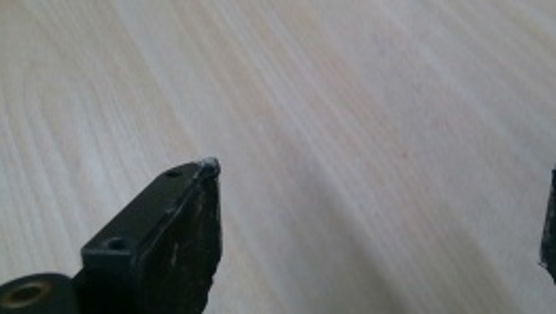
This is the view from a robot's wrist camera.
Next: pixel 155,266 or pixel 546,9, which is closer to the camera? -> Pixel 155,266.
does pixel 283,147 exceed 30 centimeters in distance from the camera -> No.
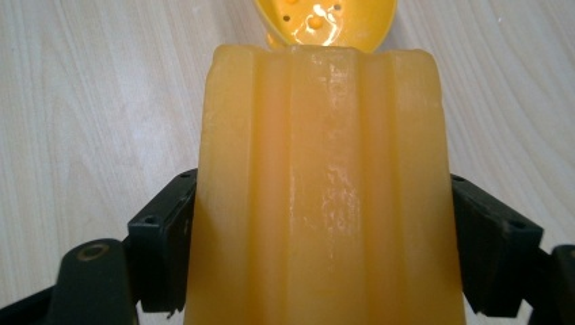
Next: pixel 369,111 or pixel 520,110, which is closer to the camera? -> Pixel 369,111.
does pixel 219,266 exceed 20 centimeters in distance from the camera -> No.
